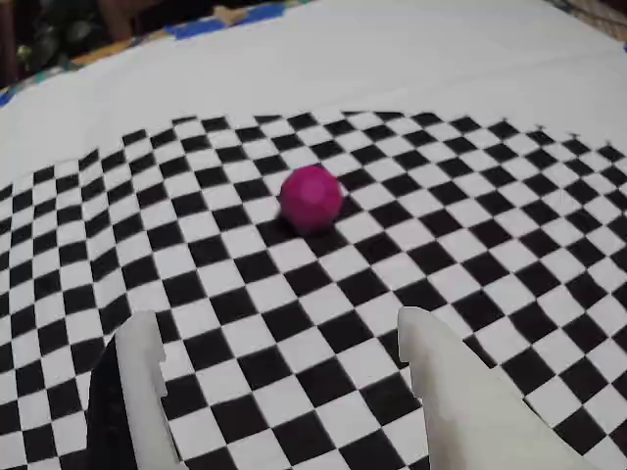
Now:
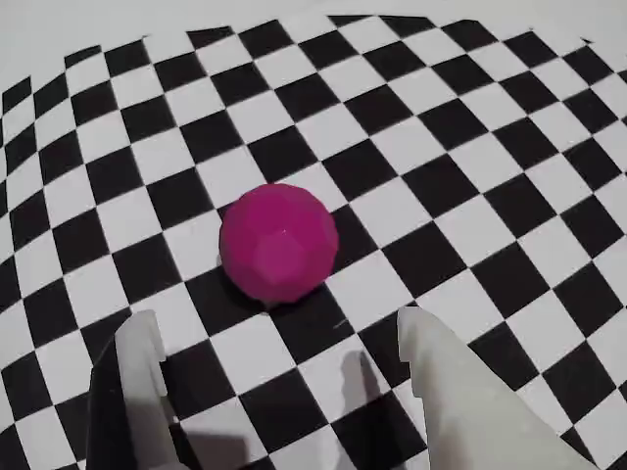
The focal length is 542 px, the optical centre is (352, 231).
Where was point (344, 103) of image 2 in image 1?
[349, 152]
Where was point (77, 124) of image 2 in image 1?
[186, 153]
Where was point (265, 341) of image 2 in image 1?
[300, 249]
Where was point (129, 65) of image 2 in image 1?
[218, 128]
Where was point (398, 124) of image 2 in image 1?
[379, 161]
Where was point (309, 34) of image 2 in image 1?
[329, 121]
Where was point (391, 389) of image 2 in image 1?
[371, 268]
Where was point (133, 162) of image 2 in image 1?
[225, 173]
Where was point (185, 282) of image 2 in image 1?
[255, 224]
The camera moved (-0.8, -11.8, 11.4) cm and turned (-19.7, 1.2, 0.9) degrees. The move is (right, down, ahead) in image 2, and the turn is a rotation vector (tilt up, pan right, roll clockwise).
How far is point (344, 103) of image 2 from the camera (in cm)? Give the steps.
In image 1: (349, 152)
Lens distortion: small
Corrected for the turn = (349, 152) rotated by (19.7, -1.2, -0.9) degrees = (333, -57)
Parallax in y = -57 - 103 = -160 px
Pixels from centre = -57 - 231 = -288 px
Depth = (focal length * move down - pixels from centre * move ahead) / parallax = (542 * (-11.8) - (-288) * 11.4) / (-160) = (-6395.6 - (-3283.2)) / (-160) = -3112.4 / (-160) = 19.5 cm
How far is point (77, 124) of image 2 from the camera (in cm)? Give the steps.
In image 1: (186, 153)
Lens distortion: too large to triangulate
Depth by eye ~ 18.7 cm
